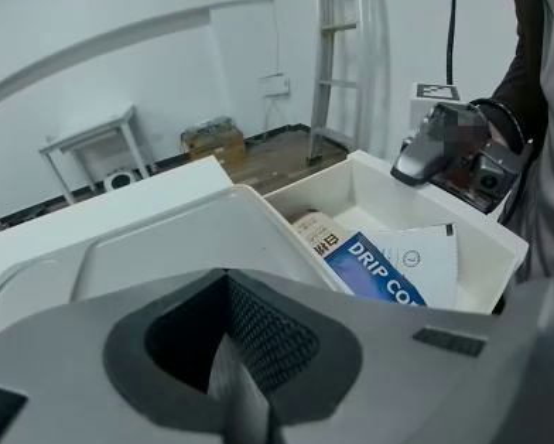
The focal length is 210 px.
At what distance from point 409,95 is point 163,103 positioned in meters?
2.014

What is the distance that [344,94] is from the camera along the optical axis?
150.2 cm

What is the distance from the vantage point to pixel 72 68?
0.994 m

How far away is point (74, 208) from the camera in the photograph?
1.041ft

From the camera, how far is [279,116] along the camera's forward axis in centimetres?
219.5

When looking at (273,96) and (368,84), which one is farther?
(273,96)

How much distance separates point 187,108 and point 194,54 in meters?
0.542

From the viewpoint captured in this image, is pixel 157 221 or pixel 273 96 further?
pixel 273 96

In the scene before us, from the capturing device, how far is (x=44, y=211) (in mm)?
1512

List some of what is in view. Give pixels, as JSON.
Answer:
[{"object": "grey compartment tray", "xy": [150, 239]}, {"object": "ladder", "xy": [339, 19]}]

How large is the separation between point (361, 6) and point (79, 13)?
7.030ft

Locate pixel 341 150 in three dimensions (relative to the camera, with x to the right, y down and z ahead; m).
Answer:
(0.618, -0.636, 1.941)

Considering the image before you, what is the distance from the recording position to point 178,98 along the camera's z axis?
1.667 meters

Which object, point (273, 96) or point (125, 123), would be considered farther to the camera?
point (273, 96)

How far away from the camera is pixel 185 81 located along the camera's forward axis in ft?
5.236

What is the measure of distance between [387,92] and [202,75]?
161.7cm

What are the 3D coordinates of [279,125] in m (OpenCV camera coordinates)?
(0.056, -1.076, 2.264)

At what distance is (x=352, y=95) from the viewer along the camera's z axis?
1448 millimetres
